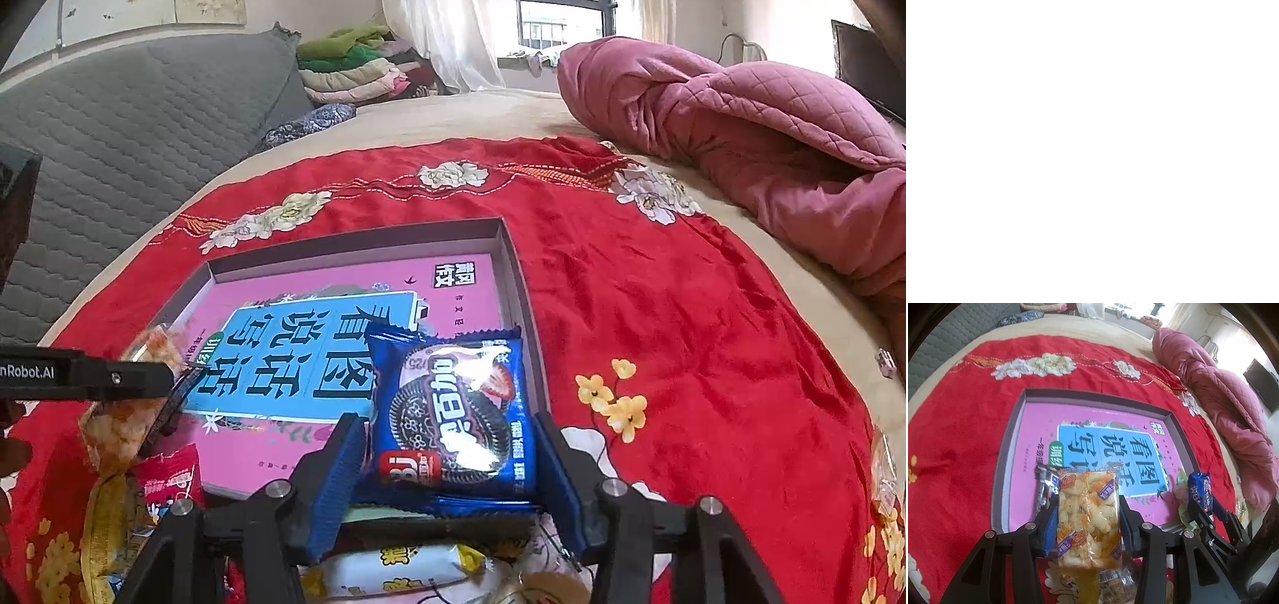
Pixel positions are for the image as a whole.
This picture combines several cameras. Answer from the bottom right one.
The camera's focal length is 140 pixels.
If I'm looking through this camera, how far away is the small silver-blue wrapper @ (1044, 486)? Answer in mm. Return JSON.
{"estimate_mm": 142}

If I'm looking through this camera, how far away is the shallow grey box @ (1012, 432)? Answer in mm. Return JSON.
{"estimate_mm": 164}

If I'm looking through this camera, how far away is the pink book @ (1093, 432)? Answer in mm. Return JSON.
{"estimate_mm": 217}

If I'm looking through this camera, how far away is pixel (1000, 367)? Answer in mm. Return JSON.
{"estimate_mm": 240}

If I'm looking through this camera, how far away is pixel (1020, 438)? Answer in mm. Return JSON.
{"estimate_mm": 179}

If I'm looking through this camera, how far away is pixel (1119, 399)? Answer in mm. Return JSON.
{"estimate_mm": 239}

